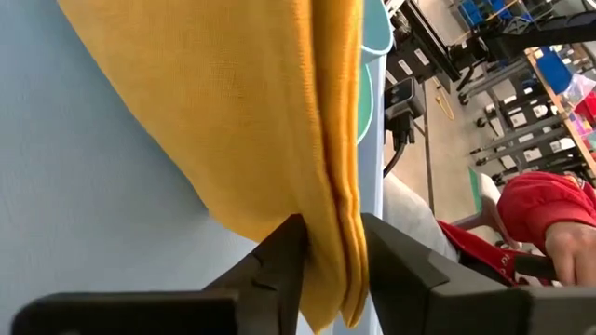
**Question:** Looking at this photo, what's the depth of the spot at pixel (x=32, y=72)?
**Answer:** roughly 13 centimeters

**Question:** The spot at pixel (x=16, y=48) and the spot at pixel (x=567, y=126): which is further from the camera?
**Answer:** the spot at pixel (x=567, y=126)

**Question:** Distance of the spot at pixel (x=33, y=261) from camera < 8 centimeters?
**Answer:** no

**Question:** how far away is the spot at pixel (x=315, y=95) from the camera in this shot
**Answer:** roughly 7 centimeters

**Question:** how far is it the spot at pixel (x=33, y=261) to the spot at pixel (x=16, y=48)
**Answer:** roughly 9 centimeters

**Question:** depth of the spot at pixel (x=423, y=129)
**Answer:** roughly 298 centimeters

